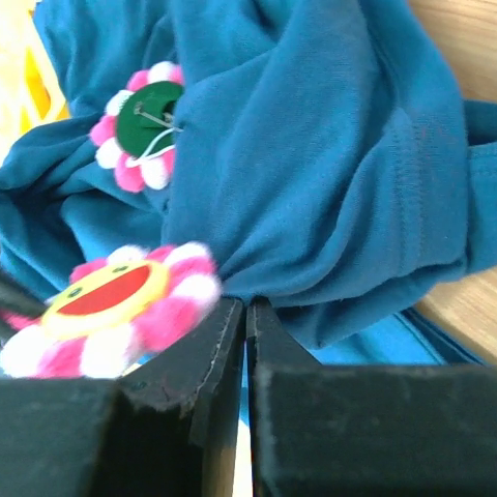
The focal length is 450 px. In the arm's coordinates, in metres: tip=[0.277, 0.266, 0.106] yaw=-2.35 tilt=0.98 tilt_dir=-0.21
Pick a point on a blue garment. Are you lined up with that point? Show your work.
Blue garment: at (363, 186)
Going straight down, the gripper lands at: (246, 299)
Offset right in the image ≈ 0.033 m
Offset up in the image ≈ 0.037 m
Image right, in the arm's axes = (cos(yaw), sin(yaw)) = (cos(-2.35), sin(-2.35)) = (-0.703, -0.711)
Image up, in the arm's axes = (-sin(yaw), cos(yaw)) = (0.711, -0.703)
Move = offset right · image right + offset up · image up = 0.033 · (-0.703, -0.711) + 0.037 · (0.711, -0.703) = (0.003, -0.049) m
Target = tip + move = (0.277, 0.266) + (0.003, -0.049) = (0.280, 0.217) m
Distance to move = √(0.003² + (-0.049)²) = 0.049 m
Lined up (within 0.02 m)? 0.049 ≥ 0.02, so no
